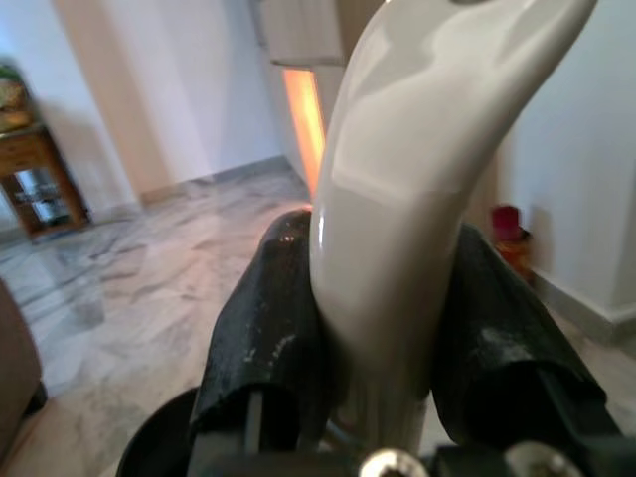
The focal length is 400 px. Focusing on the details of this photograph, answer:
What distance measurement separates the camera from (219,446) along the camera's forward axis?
87 mm

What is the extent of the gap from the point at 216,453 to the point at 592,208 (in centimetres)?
107.1

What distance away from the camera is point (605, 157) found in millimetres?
872

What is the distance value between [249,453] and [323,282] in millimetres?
51

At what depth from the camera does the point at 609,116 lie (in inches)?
33.36

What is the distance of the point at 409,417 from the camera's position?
73mm

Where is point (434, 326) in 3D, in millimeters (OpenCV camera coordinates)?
(19, 15, 66)

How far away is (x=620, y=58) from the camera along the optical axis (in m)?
0.807

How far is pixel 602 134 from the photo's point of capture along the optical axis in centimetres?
86.8

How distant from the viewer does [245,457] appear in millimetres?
91

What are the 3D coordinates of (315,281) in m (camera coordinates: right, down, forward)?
(-0.001, 0.008, 0.065)

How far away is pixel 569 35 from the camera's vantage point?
0.078 metres
